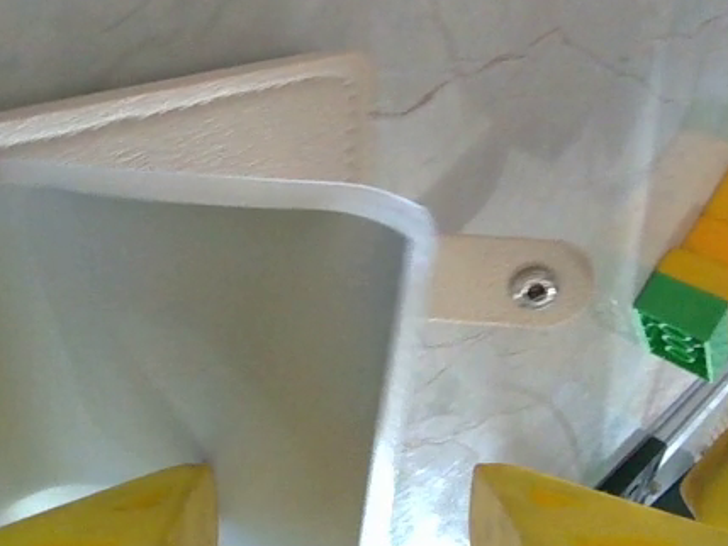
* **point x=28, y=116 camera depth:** 0.08 m.
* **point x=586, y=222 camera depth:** 0.21 m.
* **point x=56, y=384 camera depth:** 0.09 m.
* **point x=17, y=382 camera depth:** 0.09 m.
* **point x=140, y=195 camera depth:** 0.09 m.
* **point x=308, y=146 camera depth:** 0.11 m.
